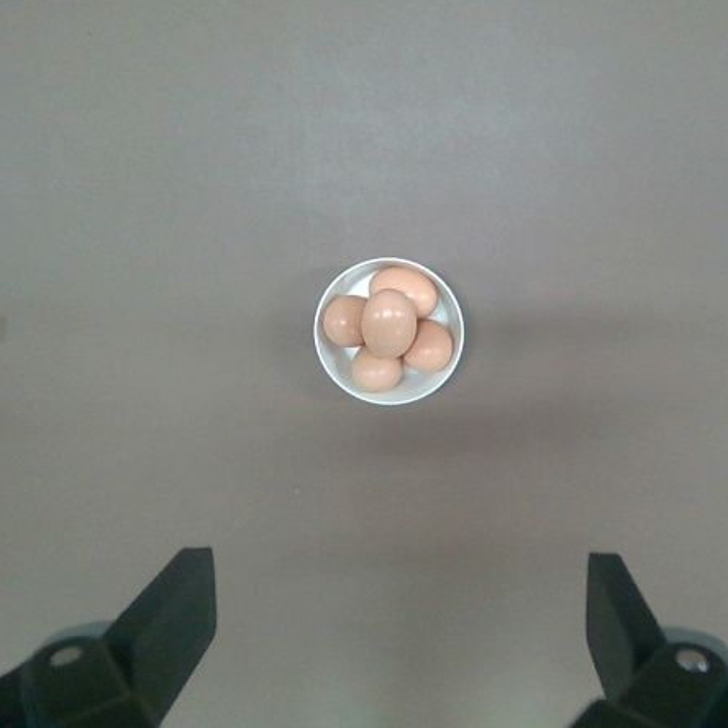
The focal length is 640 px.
Query: The white bowl at (x=417, y=384) within 850 mm of the fingers' ends? Return JSON.
Result: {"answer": true}
Query: How much approach distance remains between the fingertips and the rounded brown egg at (x=343, y=313)? Report lengths in mm. Return JSON.
Result: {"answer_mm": 348}
Query: Does the hand's line of travel pass the rounded brown egg at (x=343, y=313) at a distance of 50 mm or less? Return JSON.
Result: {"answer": false}
